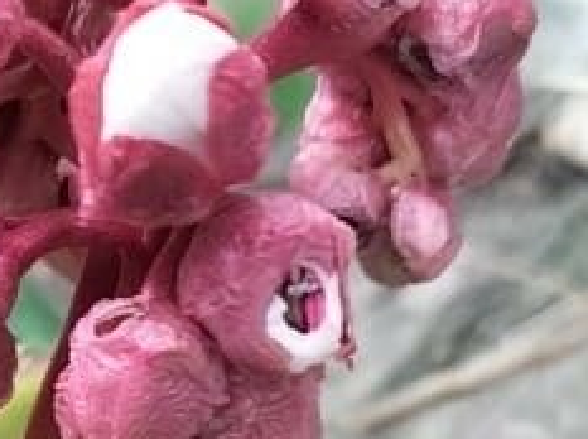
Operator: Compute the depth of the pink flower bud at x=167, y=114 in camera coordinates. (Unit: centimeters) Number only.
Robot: 16.8
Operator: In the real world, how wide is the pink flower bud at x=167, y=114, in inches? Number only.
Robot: 0.5
